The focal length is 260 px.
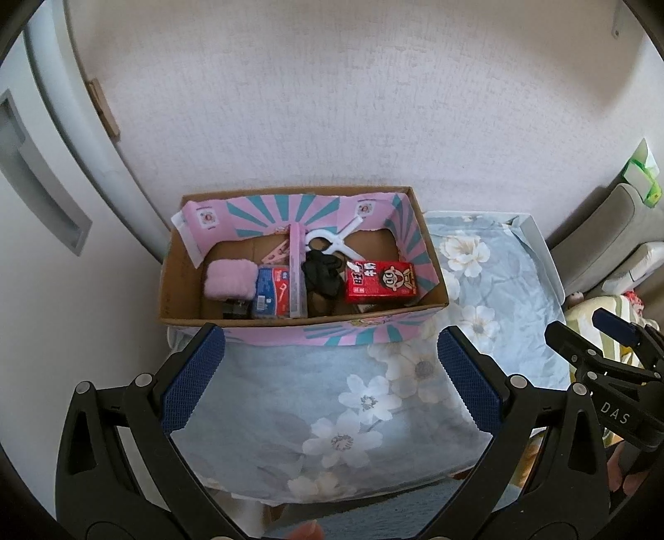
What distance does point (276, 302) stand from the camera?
33.1 centimetres

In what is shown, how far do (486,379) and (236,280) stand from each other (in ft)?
1.020

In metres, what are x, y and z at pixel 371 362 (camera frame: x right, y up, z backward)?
(0.055, -0.127, -0.338)

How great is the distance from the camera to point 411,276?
1.106 ft

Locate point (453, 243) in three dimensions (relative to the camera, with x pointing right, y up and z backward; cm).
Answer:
(22.6, 5.2, -43.1)

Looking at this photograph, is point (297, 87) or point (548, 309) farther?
point (548, 309)

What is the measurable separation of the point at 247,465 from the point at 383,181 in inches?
17.30

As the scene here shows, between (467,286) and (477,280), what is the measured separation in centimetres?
2.9

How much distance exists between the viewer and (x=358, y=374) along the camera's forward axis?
1.082 feet

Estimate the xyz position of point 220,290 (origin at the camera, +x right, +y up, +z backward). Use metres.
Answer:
(-0.149, -0.025, -0.319)

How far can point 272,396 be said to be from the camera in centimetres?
31.0

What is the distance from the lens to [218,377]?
0.315 metres

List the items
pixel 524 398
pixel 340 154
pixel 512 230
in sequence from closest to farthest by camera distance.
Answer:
pixel 524 398 → pixel 340 154 → pixel 512 230

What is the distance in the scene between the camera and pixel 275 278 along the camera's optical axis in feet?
1.134

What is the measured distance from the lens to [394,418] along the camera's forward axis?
0.299 metres

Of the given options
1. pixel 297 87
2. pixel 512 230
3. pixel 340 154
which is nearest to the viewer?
pixel 297 87

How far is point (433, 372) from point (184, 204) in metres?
0.422

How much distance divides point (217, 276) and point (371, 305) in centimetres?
21.6

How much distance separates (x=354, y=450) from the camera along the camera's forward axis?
27.6 cm

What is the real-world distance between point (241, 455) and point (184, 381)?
0.965ft

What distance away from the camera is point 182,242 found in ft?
1.004

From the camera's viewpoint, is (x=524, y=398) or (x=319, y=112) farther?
(x=319, y=112)

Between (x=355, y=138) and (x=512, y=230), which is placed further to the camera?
(x=512, y=230)
